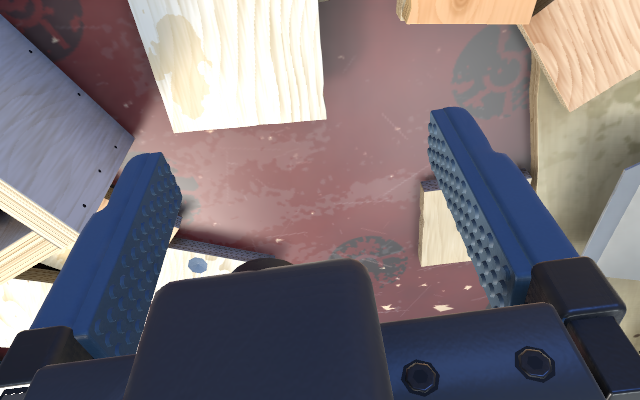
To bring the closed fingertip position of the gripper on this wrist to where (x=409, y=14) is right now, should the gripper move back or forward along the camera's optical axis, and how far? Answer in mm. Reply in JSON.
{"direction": "forward", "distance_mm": 57}

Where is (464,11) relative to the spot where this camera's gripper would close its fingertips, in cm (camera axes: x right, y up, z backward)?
(6.9, 6.8, -5.7)

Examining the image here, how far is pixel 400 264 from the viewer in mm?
364

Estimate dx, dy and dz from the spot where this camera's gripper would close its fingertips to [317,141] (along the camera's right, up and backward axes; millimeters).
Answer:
(5, 25, -153)

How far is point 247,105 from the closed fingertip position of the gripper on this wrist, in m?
0.119

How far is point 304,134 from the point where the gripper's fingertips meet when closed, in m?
0.152

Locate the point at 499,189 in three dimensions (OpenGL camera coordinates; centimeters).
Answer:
(3.8, 0.2, -8.9)

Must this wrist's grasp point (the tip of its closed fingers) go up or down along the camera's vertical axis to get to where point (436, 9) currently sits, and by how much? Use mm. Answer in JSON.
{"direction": "up", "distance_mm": 69}

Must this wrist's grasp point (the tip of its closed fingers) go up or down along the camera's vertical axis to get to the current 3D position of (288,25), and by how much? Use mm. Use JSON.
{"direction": "up", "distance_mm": 72}

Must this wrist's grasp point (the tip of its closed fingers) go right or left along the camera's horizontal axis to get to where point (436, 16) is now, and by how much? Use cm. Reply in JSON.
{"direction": "right", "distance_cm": 5.7}

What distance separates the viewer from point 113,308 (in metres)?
0.086

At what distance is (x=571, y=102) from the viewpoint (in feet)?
0.797

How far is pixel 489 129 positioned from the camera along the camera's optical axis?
0.280 metres

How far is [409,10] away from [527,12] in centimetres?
5.2

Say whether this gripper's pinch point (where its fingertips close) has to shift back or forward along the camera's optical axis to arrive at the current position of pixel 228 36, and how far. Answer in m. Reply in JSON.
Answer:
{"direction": "forward", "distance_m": 0.083}

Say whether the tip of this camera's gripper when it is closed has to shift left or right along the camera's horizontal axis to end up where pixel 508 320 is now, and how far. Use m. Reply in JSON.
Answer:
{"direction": "right", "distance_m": 0.032}

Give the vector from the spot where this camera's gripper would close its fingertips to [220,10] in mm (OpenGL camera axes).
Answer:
(-41, 77, -75)

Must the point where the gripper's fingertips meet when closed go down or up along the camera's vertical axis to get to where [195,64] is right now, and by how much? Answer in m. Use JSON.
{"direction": "up", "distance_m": 0.056}
